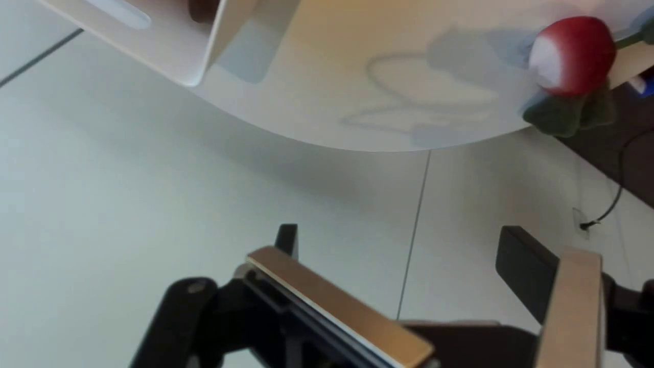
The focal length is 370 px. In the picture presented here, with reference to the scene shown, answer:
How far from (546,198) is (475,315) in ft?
2.50

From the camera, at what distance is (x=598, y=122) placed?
1.612 ft

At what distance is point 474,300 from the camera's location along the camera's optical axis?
114.7cm

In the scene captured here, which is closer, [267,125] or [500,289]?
[267,125]

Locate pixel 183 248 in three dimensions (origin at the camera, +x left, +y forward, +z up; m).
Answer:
(0.298, 0.768, -0.128)

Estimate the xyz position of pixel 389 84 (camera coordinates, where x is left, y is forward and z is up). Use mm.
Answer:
(-86, 540, 146)

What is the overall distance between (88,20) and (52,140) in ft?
1.47

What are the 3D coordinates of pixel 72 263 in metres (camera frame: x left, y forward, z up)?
(0.457, 0.669, -0.139)

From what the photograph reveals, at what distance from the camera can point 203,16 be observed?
468 mm

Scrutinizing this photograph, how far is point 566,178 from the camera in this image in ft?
5.73

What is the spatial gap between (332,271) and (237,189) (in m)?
0.30

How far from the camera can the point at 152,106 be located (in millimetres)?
873

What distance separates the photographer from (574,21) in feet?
1.30

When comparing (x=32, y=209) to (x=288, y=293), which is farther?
(x=32, y=209)

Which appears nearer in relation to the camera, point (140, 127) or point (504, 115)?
point (504, 115)

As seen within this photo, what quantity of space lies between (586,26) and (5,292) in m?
0.89

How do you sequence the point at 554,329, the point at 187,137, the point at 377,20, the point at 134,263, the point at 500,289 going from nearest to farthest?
the point at 554,329
the point at 377,20
the point at 134,263
the point at 187,137
the point at 500,289

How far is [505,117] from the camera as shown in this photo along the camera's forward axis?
0.53m

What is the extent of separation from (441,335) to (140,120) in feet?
2.95

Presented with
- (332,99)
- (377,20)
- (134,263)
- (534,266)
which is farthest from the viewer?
(134,263)

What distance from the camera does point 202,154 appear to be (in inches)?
34.76

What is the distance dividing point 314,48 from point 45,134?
58.6 centimetres

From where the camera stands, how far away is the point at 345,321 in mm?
83
